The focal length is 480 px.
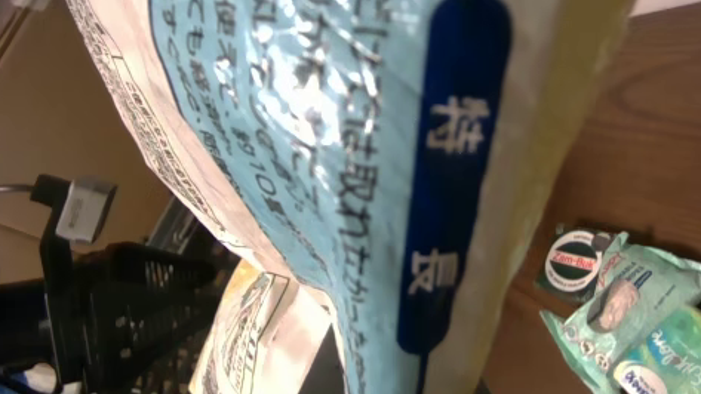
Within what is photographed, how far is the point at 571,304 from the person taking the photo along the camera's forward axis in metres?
0.42

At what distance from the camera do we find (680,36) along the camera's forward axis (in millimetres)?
449

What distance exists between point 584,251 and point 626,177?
3.54 inches

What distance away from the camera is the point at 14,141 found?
0.79 meters

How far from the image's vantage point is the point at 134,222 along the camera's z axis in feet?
2.87

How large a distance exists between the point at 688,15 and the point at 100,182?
55.0cm

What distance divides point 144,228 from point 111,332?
24.04 inches

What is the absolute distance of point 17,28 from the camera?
77.8 cm

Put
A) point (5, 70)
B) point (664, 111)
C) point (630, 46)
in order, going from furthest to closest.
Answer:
point (5, 70)
point (630, 46)
point (664, 111)

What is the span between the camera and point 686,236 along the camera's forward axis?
361 mm

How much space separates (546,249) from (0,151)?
0.82m

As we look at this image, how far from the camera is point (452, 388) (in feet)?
0.20

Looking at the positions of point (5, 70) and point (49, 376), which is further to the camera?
point (5, 70)

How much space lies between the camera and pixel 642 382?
1.030ft

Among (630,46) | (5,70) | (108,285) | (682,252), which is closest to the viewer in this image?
(108,285)

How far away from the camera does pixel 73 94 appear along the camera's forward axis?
821 millimetres

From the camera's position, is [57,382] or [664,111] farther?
[664,111]

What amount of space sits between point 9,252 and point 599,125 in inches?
35.49

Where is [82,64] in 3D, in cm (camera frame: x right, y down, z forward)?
(-44.8, -22.3, 82.0)

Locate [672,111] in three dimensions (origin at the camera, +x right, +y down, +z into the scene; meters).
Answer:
(0.295, -0.078, 0.419)

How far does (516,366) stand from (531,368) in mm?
17

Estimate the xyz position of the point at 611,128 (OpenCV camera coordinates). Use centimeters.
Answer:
(26.5, -7.0, 46.9)

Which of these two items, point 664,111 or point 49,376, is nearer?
point 49,376
